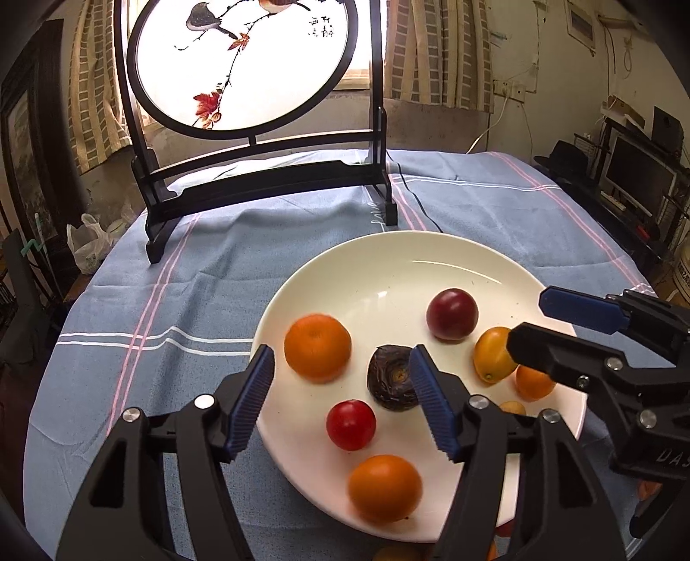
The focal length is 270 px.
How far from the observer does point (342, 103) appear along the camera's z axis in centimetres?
83.8

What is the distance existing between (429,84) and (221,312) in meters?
0.874

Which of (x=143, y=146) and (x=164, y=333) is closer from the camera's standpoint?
(x=164, y=333)

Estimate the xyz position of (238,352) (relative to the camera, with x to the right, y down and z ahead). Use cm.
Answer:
(-8.6, 5.8, 20.6)

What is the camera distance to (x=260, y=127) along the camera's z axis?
0.291m

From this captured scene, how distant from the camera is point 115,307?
23.6 centimetres

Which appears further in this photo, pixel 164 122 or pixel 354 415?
pixel 164 122

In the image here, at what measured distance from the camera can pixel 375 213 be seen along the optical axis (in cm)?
35.9

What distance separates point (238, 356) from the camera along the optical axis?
0.203 meters

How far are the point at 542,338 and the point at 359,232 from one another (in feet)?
0.876

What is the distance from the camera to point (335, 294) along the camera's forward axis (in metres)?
0.228

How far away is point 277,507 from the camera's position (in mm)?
116

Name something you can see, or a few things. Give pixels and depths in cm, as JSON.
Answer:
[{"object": "dark fruit", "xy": [390, 380], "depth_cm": 15.5}, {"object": "blue cloth", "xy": [173, 268], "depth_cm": 28.6}]

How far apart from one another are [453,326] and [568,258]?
10.61 inches

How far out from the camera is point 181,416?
0.063 m

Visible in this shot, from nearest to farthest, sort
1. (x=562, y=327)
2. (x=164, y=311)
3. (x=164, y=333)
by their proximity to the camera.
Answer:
(x=562, y=327) → (x=164, y=333) → (x=164, y=311)

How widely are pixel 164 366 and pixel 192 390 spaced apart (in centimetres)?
3.3

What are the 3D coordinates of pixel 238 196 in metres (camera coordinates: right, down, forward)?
(-0.147, -0.124, 0.345)
